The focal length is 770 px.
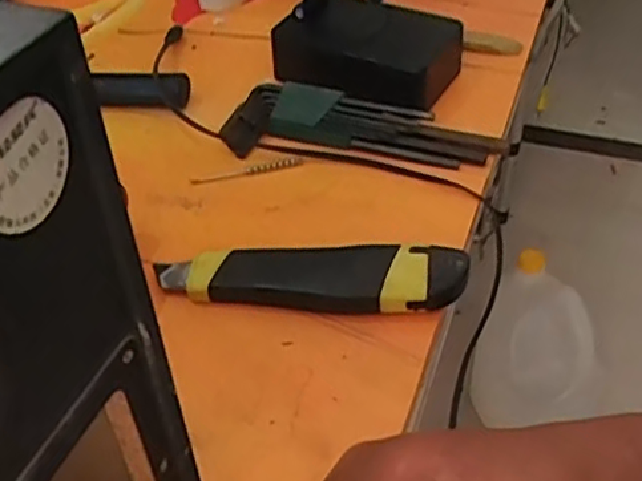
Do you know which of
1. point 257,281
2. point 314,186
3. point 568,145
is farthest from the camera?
point 568,145

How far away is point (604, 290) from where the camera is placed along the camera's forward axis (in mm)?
1085

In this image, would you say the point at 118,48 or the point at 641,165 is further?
the point at 641,165

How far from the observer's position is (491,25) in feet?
2.066

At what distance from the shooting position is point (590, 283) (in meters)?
1.094

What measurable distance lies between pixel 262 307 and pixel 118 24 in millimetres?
344

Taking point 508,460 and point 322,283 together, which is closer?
point 508,460

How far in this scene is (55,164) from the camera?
165mm

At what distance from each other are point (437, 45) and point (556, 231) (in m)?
0.717

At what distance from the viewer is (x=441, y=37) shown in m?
0.530

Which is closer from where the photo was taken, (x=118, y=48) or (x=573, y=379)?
(x=118, y=48)

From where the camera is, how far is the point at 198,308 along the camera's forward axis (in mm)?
394

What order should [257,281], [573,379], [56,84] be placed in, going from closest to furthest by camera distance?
[56,84], [257,281], [573,379]

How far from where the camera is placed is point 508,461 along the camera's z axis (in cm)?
21.3

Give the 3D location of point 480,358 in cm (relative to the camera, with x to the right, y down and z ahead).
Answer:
(17.4, 12.8, 83.6)

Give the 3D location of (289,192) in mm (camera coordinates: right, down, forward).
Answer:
(-19, -29, 465)

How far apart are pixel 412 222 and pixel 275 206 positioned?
83mm

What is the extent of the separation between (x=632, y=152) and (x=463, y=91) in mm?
804

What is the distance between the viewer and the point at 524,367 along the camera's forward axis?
0.828 metres

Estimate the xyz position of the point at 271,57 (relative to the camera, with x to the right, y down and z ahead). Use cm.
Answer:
(-3.6, -13.2, 55.8)

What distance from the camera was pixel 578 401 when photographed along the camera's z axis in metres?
0.838

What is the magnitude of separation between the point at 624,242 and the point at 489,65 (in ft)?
2.090

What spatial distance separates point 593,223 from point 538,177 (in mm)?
114
